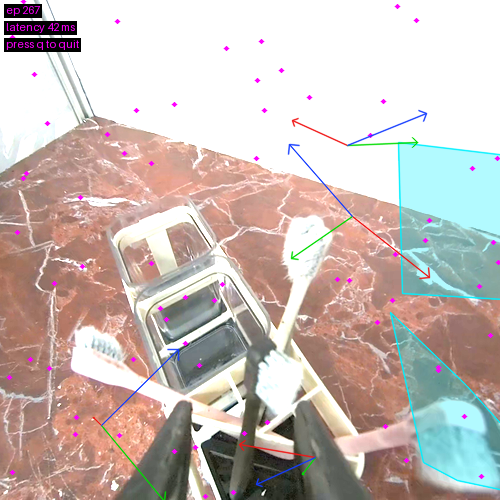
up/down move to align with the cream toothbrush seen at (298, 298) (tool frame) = up 1.0 centimetres
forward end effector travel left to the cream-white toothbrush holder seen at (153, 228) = 18.5 centimetres
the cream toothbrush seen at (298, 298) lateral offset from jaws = right 2.6 centimetres
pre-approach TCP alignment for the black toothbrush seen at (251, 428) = right 0.3 centimetres, down 0.8 centimetres
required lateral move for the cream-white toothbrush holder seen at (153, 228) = left
